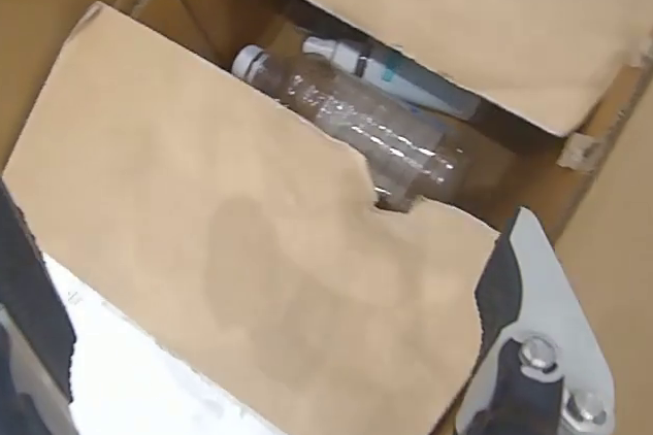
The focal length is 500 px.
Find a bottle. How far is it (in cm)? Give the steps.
Location: (409, 148)
Endpoints: (292, 57), (451, 199)
Apparent size = sqrt((451 - 292)^2 + (199 - 57)^2) = 213 px
Actual size: about 15.3 cm
Distance from the camera = focal length * actual size / apparent size = 500 * 15.3 / 213 = 35.9 cm
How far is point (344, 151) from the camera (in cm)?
21.6
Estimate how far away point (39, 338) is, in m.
0.093
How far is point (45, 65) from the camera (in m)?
0.243
